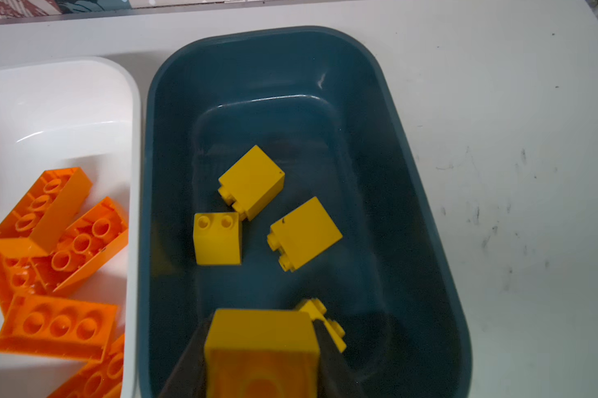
Where should a robot be, left or right of the teal tub located at [395, 128], to pull it away from the side edge of the picture it's nearest?
left
If arms enter from the left and right edges of the photo and the nearer arm always does the grasp, should the left arm take the teal tub located at [395, 128]?
no
